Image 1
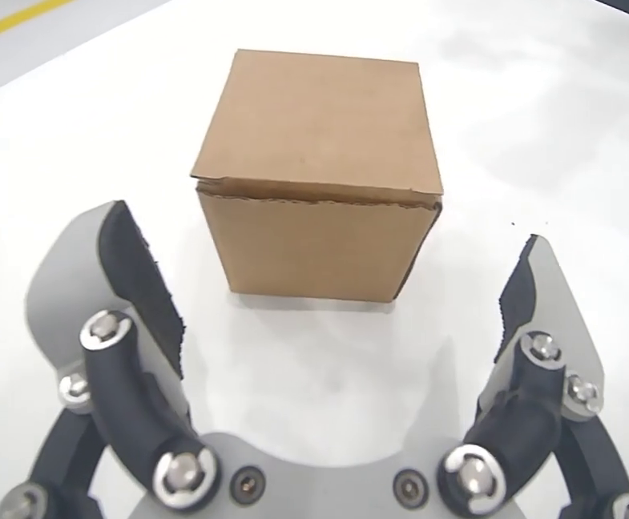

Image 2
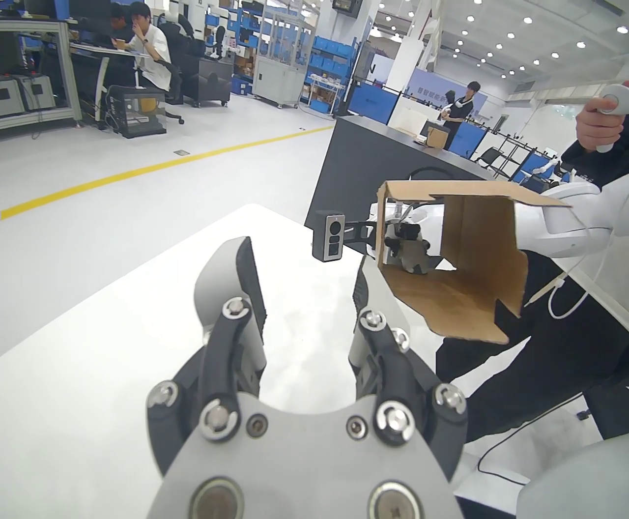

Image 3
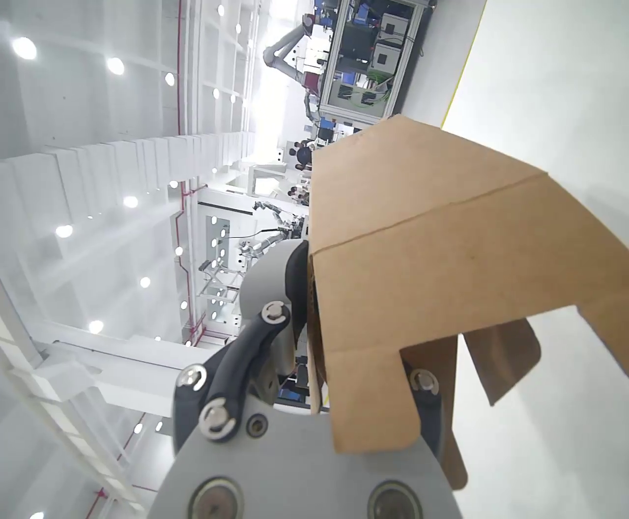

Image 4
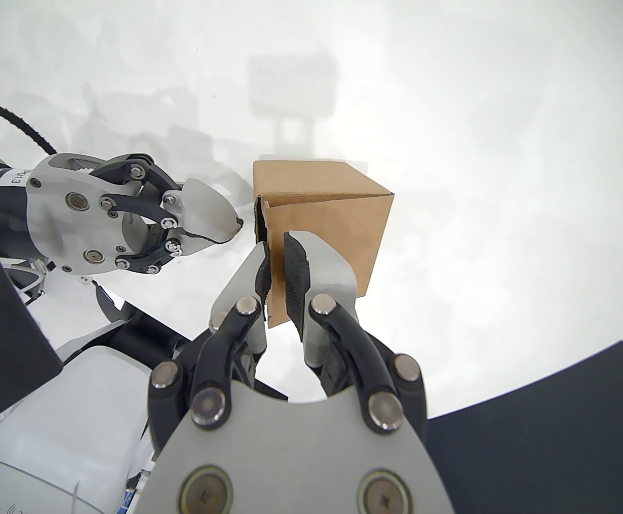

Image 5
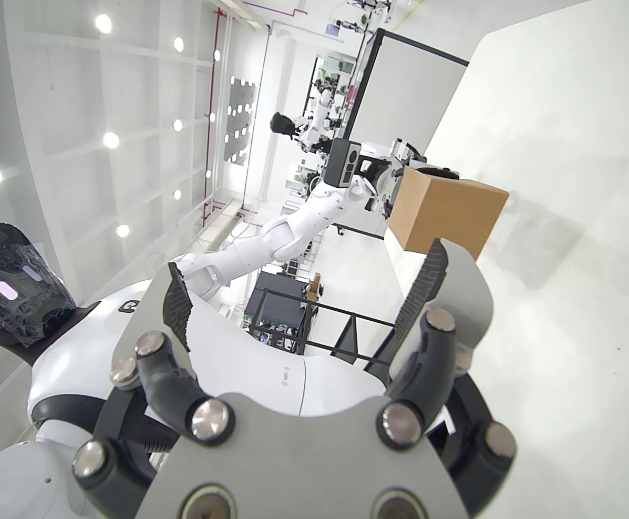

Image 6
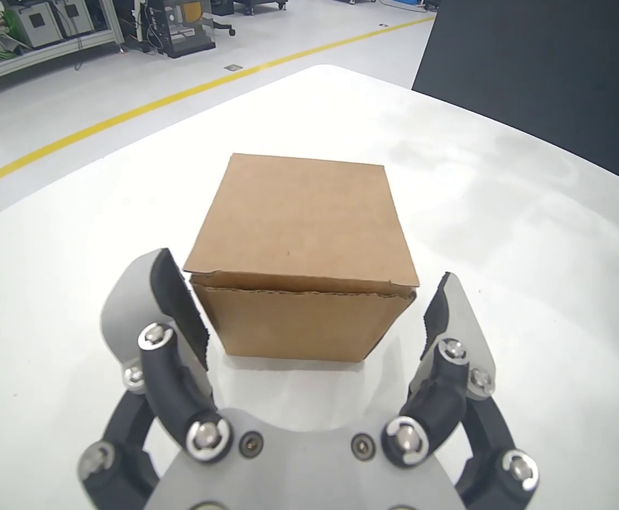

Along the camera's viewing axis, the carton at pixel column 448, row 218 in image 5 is 254 mm out.
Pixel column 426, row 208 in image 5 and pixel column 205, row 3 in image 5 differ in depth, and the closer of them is pixel column 426, row 208 in image 5.
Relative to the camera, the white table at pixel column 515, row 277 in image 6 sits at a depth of 205 mm.
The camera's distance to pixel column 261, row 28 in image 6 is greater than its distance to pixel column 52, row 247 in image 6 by 2833 mm.
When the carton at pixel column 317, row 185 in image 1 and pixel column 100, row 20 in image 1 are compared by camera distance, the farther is pixel column 100, row 20 in image 1.
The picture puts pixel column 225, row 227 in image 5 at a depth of 6224 mm.
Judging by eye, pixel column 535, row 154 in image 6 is 331 mm from the camera.
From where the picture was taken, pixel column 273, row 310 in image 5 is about 3870 mm away.
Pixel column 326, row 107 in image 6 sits 363 mm from the camera.
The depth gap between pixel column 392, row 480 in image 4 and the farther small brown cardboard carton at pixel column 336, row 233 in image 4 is 81 mm.
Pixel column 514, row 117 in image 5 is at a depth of 399 mm.
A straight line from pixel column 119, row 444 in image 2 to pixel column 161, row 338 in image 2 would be 143 mm long.
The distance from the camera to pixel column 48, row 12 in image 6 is 1708 mm.
